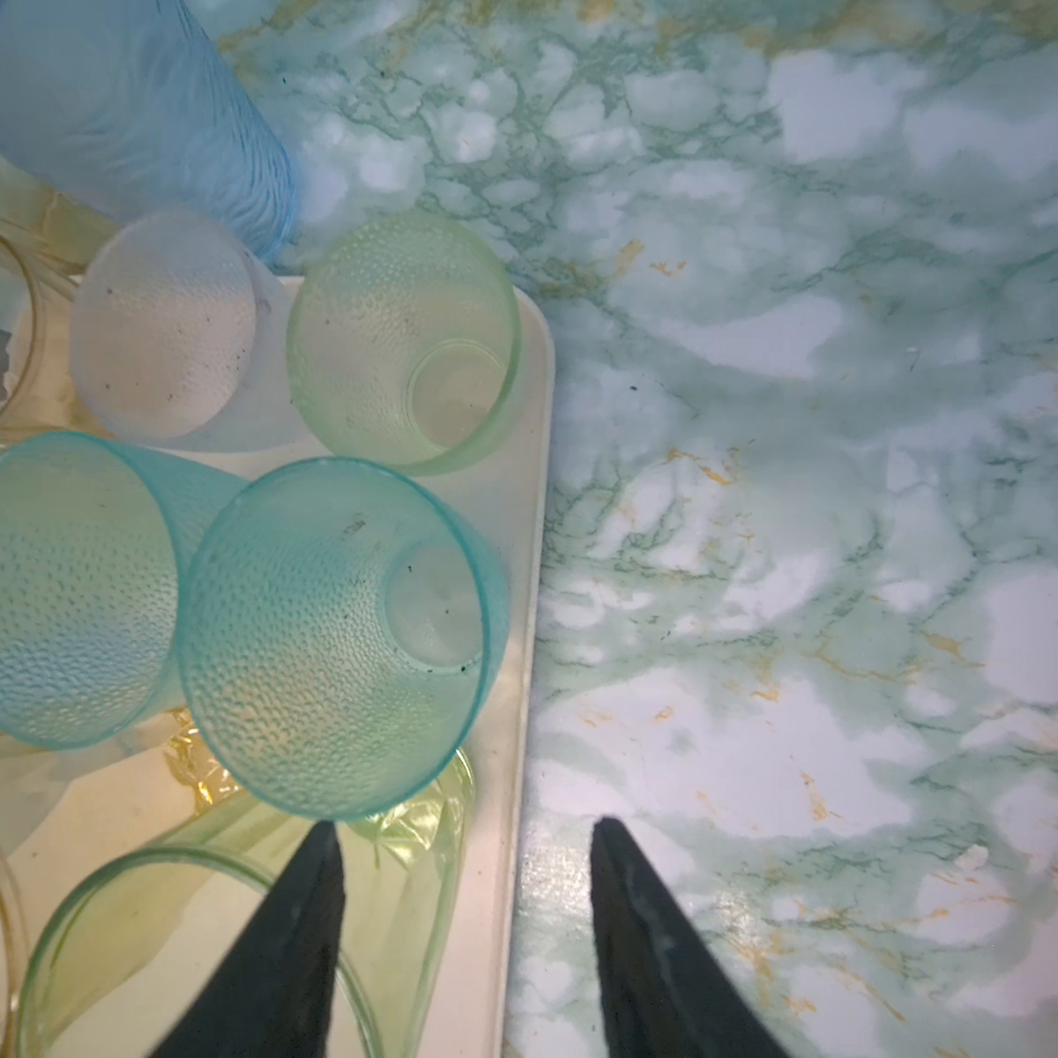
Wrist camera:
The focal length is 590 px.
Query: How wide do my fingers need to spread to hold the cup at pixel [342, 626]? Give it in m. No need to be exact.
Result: Somewhere near 0.08 m.
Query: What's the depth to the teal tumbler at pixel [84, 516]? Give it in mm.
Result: 158 mm or so.
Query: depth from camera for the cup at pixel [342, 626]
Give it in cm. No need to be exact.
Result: I'd estimate 14 cm.
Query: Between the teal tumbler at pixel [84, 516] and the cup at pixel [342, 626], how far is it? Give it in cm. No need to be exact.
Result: About 8 cm, straight-line.
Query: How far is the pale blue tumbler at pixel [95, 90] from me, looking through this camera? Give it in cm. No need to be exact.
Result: Approximately 17 cm.
